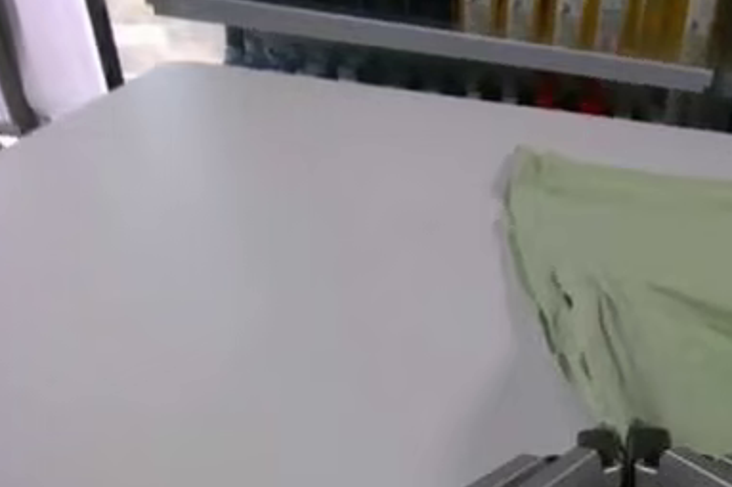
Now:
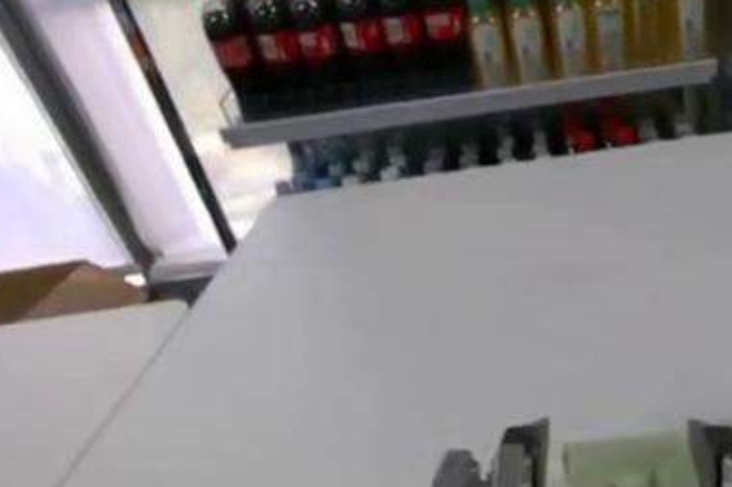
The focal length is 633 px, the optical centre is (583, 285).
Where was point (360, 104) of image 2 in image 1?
[319, 6]
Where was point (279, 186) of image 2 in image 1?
[203, 74]
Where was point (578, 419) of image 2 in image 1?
[491, 412]
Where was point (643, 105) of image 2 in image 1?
[623, 100]
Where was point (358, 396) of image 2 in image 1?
[193, 313]
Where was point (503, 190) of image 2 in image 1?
[460, 122]
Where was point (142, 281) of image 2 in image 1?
[13, 143]
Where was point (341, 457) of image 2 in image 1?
[135, 391]
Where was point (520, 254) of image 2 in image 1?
[463, 195]
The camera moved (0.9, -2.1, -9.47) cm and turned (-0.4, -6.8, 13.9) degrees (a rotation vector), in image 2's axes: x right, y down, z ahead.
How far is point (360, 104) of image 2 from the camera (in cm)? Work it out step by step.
Match in image 1: (319, 6)
Lens distortion: small
With the camera's turn undone = (319, 6) rotated by (0.4, 6.8, -13.9) degrees = (346, 74)
Shift in y = 74 − 104 = -30 px
Pixels from centre = 74 − 285 = -211 px
Depth = (focal length × move down − pixels from centre × move ahead) / shift = (633 × (-2.1) − (-211) × (-9.47)) / (-30) = (-1329.3 − 1998.17) / (-30) = -3327.47 / (-30) = 110.9 cm
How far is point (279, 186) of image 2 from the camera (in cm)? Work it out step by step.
Match in image 1: (203, 74)
Lens distortion: small
With the camera's turn undone = (203, 74) rotated by (0.4, 6.8, -13.9) degrees = (261, 166)
Shift in y = 166 − 186 = -20 px
Pixels from centre = 166 − 285 = -119 px
Depth = (focal length × move down − pixels from centre × move ahead) / shift = (633 × (-2.1) − (-119) × (-9.47)) / (-20) = (-1329.3 − 1126.93) / (-20) = -2456.23 / (-20) = 122.8 cm
